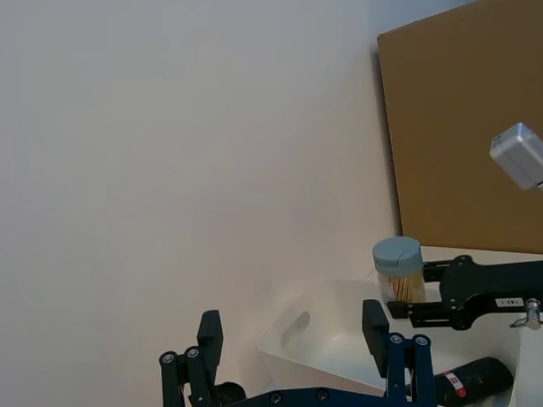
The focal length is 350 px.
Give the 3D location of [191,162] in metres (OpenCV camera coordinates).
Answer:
(-0.103, -0.053, 0.452)

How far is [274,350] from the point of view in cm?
51.2

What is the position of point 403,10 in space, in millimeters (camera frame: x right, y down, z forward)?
(381, -557, 987)

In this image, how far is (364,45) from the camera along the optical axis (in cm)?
80.1

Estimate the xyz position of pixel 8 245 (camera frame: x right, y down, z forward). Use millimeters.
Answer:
(-233, 37, 309)

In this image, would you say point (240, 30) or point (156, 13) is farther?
point (240, 30)

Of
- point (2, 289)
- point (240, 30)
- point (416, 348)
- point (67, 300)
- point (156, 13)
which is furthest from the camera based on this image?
point (240, 30)

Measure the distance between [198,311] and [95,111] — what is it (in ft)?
0.887

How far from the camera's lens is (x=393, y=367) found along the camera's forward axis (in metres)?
0.147

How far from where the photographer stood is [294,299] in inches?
22.30

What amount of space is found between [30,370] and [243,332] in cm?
27.0

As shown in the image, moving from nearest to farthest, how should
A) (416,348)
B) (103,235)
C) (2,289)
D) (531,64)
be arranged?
(416,348) < (2,289) < (103,235) < (531,64)

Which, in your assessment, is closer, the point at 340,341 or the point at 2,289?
the point at 2,289

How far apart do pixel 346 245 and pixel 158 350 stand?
0.447m

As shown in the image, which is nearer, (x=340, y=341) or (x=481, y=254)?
(x=340, y=341)

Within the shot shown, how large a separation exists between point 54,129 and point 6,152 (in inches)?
1.79

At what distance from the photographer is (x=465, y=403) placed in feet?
1.431

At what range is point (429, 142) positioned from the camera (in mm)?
814

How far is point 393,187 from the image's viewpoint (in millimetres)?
924

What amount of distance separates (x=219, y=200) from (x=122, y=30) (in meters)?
0.232

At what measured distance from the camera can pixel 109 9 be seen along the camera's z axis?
1.225ft

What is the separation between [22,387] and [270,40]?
541mm

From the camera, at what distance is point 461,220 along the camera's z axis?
826 mm
